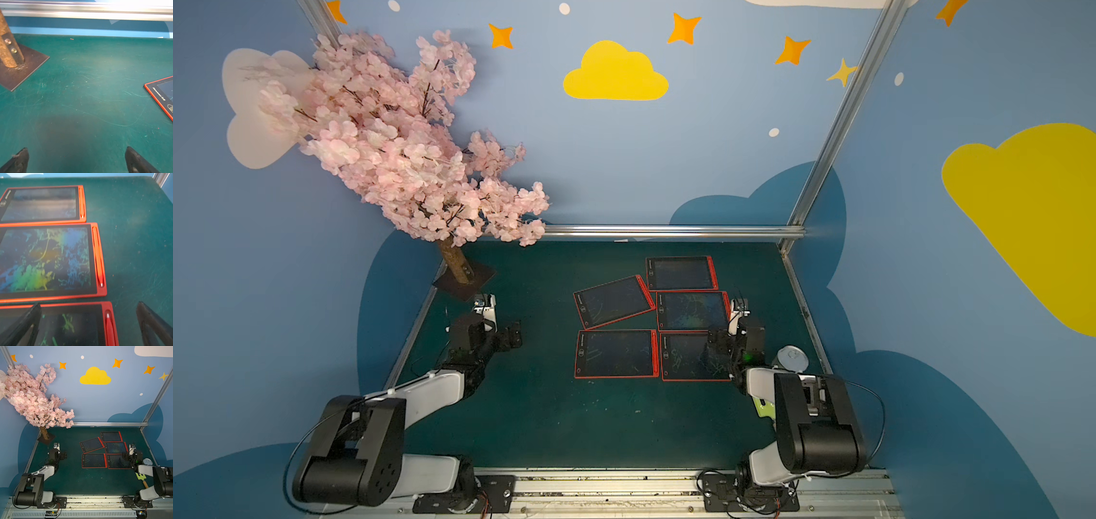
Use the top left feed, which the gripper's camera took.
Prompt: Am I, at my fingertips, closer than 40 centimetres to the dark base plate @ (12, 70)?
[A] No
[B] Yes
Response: [B]

